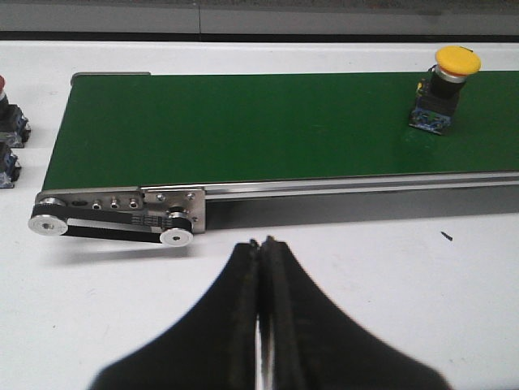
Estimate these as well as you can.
Input: Could you tell me the width of the yellow button located at (456, 60)? In mm, please. Roughly is fine. Reply in plain English.
Output: Somewhere near 38 millimetres.
